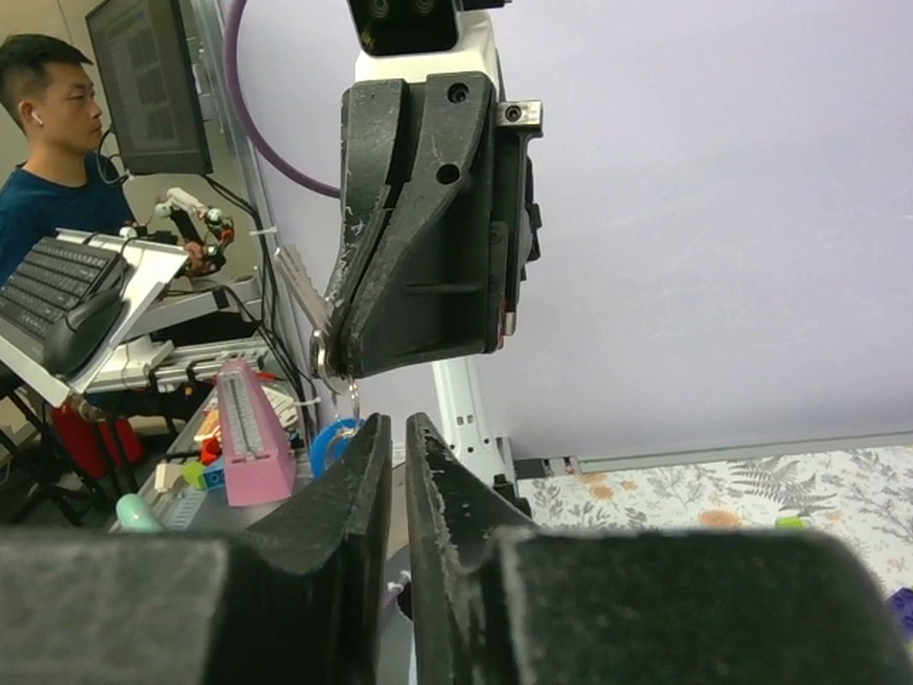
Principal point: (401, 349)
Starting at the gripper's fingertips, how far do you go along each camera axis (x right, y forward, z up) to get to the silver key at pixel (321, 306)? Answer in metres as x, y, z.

(-0.022, 0.028, 0.031)

